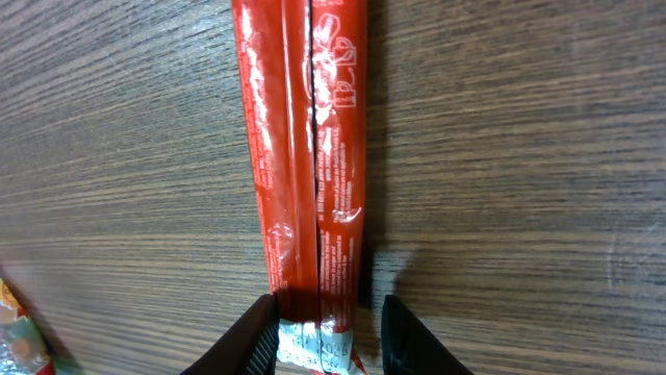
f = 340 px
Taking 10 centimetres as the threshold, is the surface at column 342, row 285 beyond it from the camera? No
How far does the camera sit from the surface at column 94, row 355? About 20.0 centimetres
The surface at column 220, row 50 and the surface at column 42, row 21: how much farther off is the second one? About 2.0 centimetres
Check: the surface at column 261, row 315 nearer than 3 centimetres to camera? No
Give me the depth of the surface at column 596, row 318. About 7.8 centimetres
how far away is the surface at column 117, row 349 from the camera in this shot About 18.4 centimetres
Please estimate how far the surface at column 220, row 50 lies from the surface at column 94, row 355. About 20.9 centimetres
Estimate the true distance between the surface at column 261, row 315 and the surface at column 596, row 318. About 7.8 centimetres
